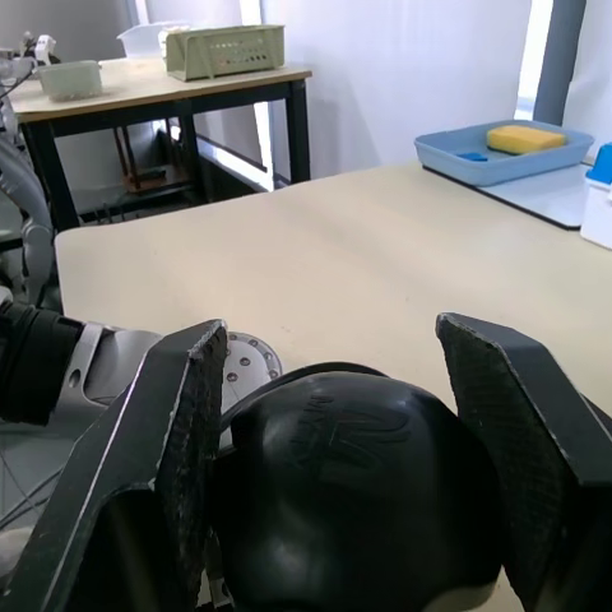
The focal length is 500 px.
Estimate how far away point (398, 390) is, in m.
0.083
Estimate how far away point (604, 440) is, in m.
0.060
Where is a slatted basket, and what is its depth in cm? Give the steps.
Position in the image: (226, 51)
Edges: (165, 56), (283, 48)
Span in pixels = sqrt((283 - 165)^2 + (56 - 48)^2) = 118 px
Actual span: about 34.5 cm
Depth = focal length * actual span / span in pixels = 500 * 34.5 / 118 = 146.2 cm
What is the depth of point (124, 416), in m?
0.065
